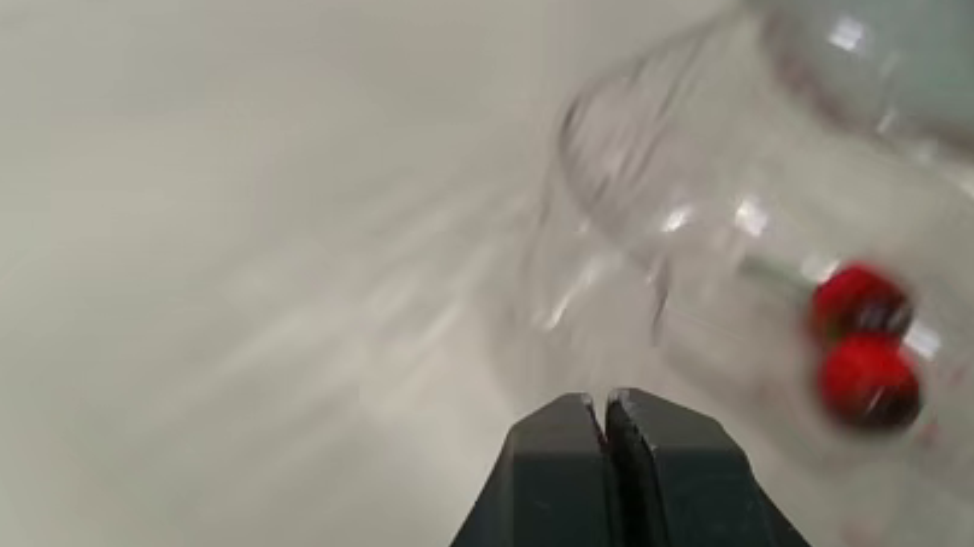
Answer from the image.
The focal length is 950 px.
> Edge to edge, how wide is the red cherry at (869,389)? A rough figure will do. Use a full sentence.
To grasp the red cherry at (869,389), the gripper must open about 3 cm.
